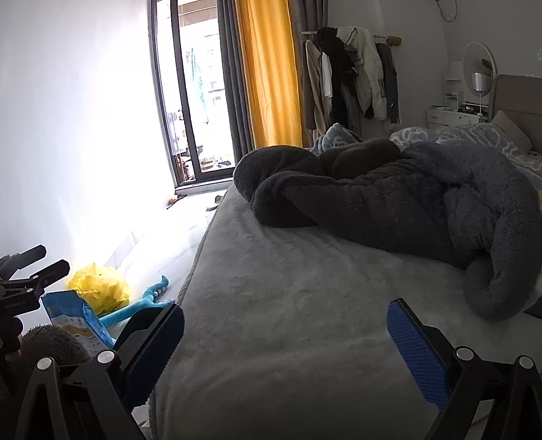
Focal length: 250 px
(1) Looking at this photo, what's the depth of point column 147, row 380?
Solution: 69 millimetres
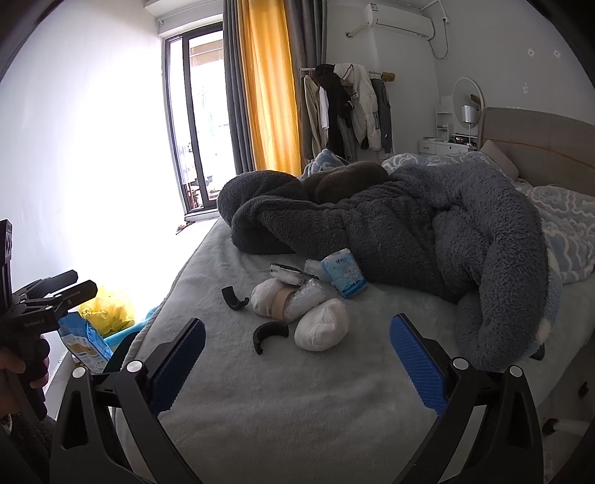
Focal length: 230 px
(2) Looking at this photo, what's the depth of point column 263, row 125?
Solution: 1792 millimetres
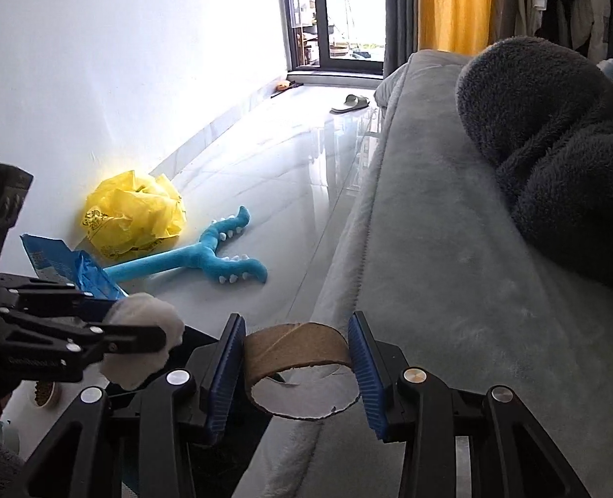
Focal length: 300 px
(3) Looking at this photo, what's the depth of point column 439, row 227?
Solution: 230 millimetres
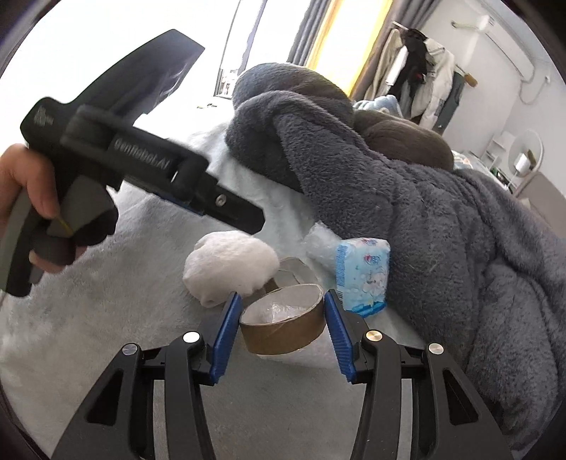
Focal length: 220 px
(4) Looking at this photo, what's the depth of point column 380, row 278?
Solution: 190 millimetres
